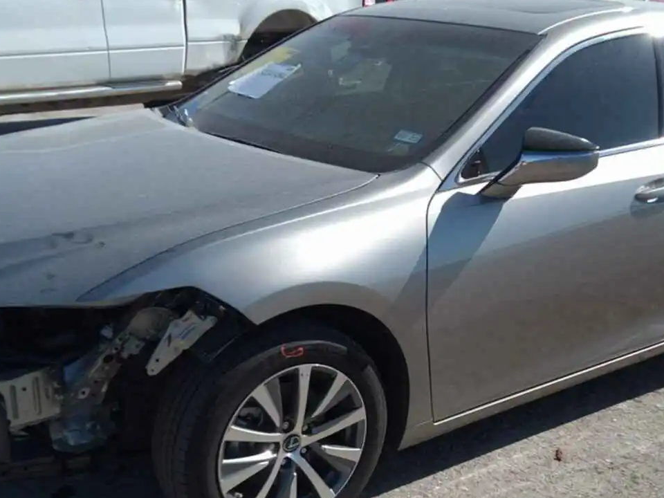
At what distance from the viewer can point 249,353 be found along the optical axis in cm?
301

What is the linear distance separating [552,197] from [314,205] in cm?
95

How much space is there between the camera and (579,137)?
378cm

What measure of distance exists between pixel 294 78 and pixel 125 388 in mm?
1771

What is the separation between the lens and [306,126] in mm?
3970

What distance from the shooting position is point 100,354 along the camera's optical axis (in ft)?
9.68

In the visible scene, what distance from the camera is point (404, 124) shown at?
373cm

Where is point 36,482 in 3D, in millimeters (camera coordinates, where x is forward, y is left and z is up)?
(3649, 1068, -845)

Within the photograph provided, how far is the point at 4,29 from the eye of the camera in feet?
26.1

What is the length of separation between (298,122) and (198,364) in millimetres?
1359

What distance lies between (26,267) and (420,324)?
1.25 metres

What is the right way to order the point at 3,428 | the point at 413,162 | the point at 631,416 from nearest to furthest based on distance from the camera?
the point at 3,428 < the point at 413,162 < the point at 631,416

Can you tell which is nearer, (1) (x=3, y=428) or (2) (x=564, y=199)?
(1) (x=3, y=428)

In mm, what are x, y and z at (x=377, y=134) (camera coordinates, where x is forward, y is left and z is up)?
(3744, -168, 418)

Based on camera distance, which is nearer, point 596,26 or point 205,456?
point 205,456

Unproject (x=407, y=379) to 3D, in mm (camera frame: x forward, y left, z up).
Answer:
(3379, -256, -441)

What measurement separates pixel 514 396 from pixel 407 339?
2.12 ft

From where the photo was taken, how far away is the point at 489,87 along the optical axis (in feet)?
12.2

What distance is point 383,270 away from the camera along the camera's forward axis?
3.22m

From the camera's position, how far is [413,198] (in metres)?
3.35

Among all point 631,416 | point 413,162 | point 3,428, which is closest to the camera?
point 3,428

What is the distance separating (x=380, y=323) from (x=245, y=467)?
2.07ft

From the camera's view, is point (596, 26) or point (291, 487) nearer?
point (291, 487)
